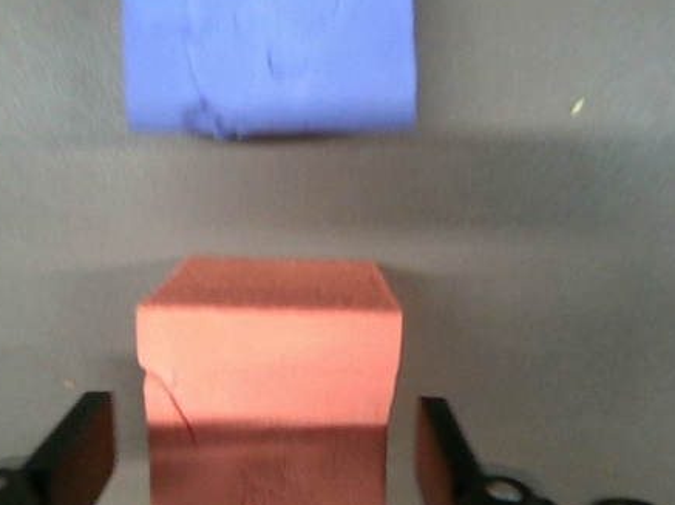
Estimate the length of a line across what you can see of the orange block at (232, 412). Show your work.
Actual size ≈ 5.4 cm
Opposite edges: (146, 410), (389, 416)
Size in the image = √((389 - 146)² + (416 - 410)²) = 243 px
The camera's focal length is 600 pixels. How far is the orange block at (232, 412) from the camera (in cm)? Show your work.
Distance from the camera = focal length · actual size / size in the image = 600 · 5.4 / 243 = 13.3 cm
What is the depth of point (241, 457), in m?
0.13
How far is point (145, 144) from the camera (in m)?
0.18
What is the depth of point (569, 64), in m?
0.18
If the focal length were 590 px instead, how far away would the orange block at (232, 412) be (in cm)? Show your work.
Distance from the camera = focal length · actual size / size in the image = 590 · 5.4 / 243 = 13.1 cm
